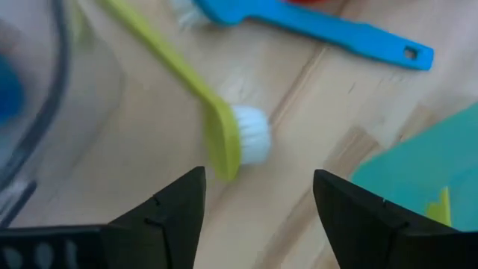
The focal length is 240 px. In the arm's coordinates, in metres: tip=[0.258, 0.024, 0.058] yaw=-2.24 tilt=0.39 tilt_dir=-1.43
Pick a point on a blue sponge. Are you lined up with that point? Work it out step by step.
Blue sponge: at (12, 98)
Going straight down, the gripper lands at: (247, 168)
Offset right in the picture ≈ -0.120 m
Offset up in the picture ≈ 0.039 m
Picture right, in the arm's axes = (cos(yaw), sin(yaw)) = (cos(-2.24), sin(-2.24)) = (-0.620, -0.784)
Picture up, in the arm's axes = (-sin(yaw), cos(yaw)) = (0.784, -0.620)
Move = offset right · picture right + offset up · picture up = -0.120 · (-0.620, -0.784) + 0.039 · (0.784, -0.620) = (0.105, 0.070) m
Goal = tip + move = (0.258, 0.024) + (0.105, 0.070) = (0.363, 0.094) m
Distance to move = √(0.105² + 0.070²) = 0.126 m
Lined up (within 0.02 m)? 0.126 ≥ 0.02, so no
